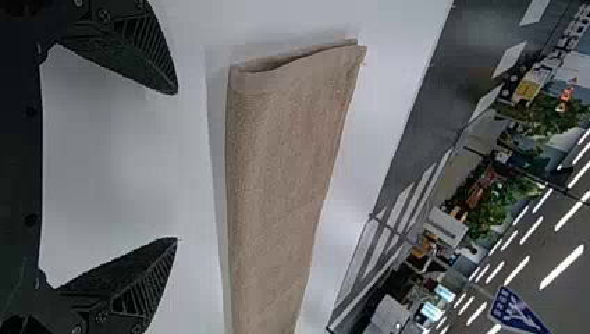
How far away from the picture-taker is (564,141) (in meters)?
10.333

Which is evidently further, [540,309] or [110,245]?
[540,309]

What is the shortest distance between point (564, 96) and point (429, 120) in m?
6.357

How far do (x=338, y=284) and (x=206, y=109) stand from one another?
0.728m

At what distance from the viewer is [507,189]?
10791 millimetres

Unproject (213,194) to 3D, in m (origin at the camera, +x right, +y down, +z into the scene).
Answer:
(-0.074, 0.026, 0.273)

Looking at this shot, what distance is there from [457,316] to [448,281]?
938 millimetres

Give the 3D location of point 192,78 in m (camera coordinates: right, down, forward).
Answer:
(-0.069, -0.059, 0.202)

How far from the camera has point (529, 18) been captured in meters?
5.332

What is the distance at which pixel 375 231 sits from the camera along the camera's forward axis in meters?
4.549

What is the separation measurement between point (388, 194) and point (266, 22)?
4.105 meters

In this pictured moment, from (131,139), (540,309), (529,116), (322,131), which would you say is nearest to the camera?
(131,139)

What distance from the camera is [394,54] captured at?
1.299ft

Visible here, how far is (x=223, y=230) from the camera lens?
0.310 metres

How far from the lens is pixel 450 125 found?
4893mm

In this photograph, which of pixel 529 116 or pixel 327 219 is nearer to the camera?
pixel 327 219

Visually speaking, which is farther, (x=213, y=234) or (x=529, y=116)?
(x=529, y=116)

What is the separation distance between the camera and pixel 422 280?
29.700 feet

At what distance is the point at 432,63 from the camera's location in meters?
2.860

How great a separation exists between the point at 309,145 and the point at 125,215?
189 millimetres

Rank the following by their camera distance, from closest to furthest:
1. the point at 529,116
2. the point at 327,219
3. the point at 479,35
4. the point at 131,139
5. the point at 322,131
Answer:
the point at 131,139 < the point at 322,131 < the point at 327,219 < the point at 479,35 < the point at 529,116

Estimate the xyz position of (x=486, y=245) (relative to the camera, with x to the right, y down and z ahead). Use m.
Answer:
(6.652, 2.786, 10.401)

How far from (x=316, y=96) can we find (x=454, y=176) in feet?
27.671
